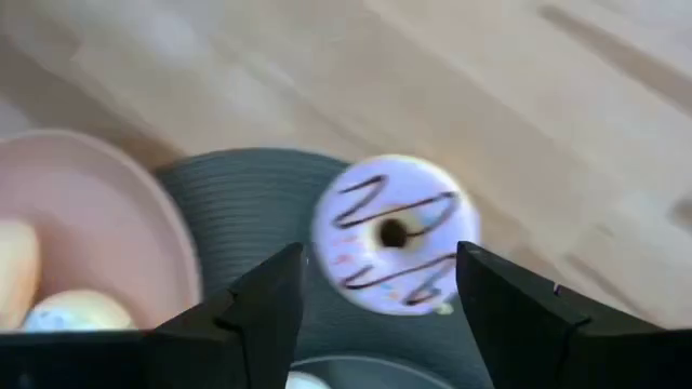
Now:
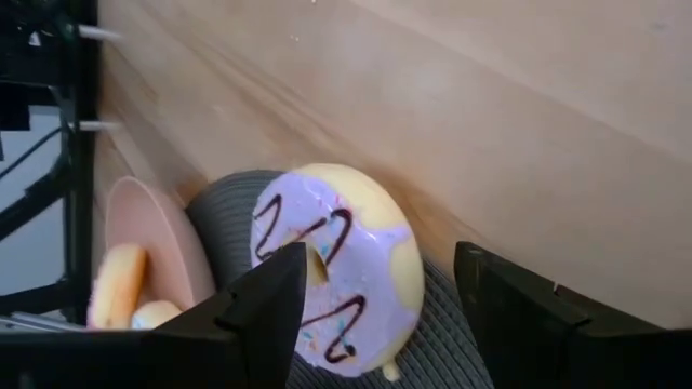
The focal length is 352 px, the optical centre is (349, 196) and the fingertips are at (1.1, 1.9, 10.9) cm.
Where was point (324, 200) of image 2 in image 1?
[435, 183]
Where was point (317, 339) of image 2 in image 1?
[399, 289]
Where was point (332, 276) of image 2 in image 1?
[431, 239]
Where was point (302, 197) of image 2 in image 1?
[413, 179]
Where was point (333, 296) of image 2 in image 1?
[427, 254]
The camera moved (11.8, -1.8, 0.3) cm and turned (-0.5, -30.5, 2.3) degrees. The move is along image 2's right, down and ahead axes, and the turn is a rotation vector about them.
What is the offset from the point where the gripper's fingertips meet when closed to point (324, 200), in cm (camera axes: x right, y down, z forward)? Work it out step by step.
In image 1: (435, 183)
Lens distortion: small
With the camera's turn undone = (435, 183) rotated by (0.5, 30.5, -2.3) degrees = (691, 165)
Parallax in x = 691 − 324 = 367 px
Pixels from centre = 691 − 349 = 342 px
Depth = (focal length × move right − pixels from centre × move ahead) / parallax = (352 × 11.8 − 342 × 0.3) / 367 = (4153.6 − 102.6) / 367 = 4051 / 367 = 11.0 cm
Right of the camera = (x − centre x) × depth / focal length = (324 − 349) × 11.0 / 352 = -0.8 cm
Down from the camera = (y − centre y) × depth / focal length = (200 − 196) × 11.0 / 352 = 0.1 cm
From the fingertips = (right, down, depth) − fingertips = (-0.8, 0.1, 11.0) − (1.1, 1.9, 10.9) = (-1.9, -1.8, 0.1) cm
Would closing now pinch that exact spot? maybe
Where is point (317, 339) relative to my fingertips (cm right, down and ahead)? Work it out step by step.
In image 1: (399, 289)
Lens distortion: small
With the camera's turn undone = (399, 289) rotated by (0.5, 30.5, -2.3) degrees = (635, 303)
Parallax in x = 635 − 317 = 318 px
Pixels from centre = 635 − 349 = 286 px
Depth = (focal length × move right − pixels from centre × move ahead) / parallax = (352 × 11.8 − 286 × 0.3) / 318 = (4153.6 − 85.8) / 318 = 4067.8 / 318 = 12.8 cm
Right of the camera = (x − centre x) × depth / focal length = (317 − 349) × 12.8 / 352 = -1.2 cm
Down from the camera = (y − centre y) × depth / focal length = (339 − 196) × 12.8 / 352 = 5.2 cm
From the fingertips = (right, down, depth) − fingertips = (-1.2, 5.2, 12.8) − (1.1, 1.9, 10.9) = (-2.3, 3.3, 1.9) cm
Would closing now pinch that exact spot? no
